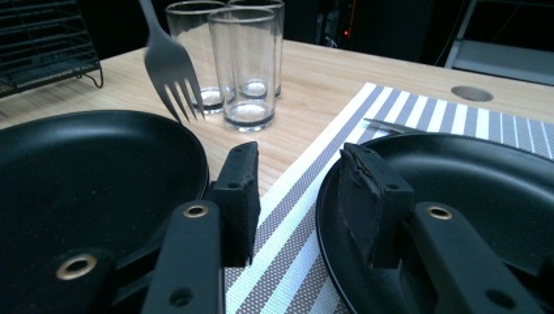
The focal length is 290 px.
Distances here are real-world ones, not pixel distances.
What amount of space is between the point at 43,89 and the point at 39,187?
0.261 metres

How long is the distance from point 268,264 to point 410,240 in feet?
0.401

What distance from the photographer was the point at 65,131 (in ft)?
0.831

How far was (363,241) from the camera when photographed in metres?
0.084

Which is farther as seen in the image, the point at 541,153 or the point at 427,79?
the point at 427,79

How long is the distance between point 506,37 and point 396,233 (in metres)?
1.998

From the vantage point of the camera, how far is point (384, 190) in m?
0.073

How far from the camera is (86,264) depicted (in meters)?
0.057

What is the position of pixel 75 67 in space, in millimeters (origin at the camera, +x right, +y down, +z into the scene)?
(-259, -115, 362)

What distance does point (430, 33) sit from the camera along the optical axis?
4.662ft

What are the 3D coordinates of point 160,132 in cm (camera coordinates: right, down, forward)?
(-10.1, -2.1, 24.7)

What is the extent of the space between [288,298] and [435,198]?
13.3 centimetres

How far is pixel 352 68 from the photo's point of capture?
45.2cm

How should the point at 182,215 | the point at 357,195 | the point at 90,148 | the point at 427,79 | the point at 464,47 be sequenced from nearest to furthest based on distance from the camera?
the point at 182,215
the point at 357,195
the point at 90,148
the point at 427,79
the point at 464,47

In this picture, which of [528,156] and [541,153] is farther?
[541,153]

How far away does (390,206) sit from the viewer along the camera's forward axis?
74mm

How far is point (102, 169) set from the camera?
0.738 ft
